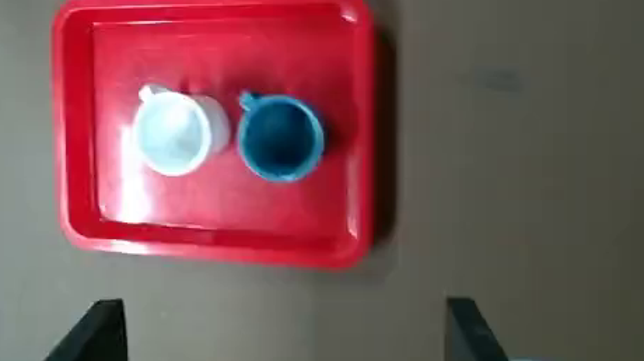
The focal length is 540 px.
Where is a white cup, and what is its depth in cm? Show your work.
Location: (179, 130)
Edge pixels: (134, 125), (227, 143)
Size in pixels = sqrt((227 - 134)^2 + (143 - 125)^2) = 95 px
True size ≈ 9.0 cm
Distance = focal length * true size / size in pixels = 540 * 9.0 / 95 = 51.2 cm
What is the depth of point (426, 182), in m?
0.522
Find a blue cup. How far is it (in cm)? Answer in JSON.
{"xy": [279, 132], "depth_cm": 53.5}
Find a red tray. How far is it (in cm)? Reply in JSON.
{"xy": [300, 44], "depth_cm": 53.5}
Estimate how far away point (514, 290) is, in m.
0.512
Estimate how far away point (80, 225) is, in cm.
57.8
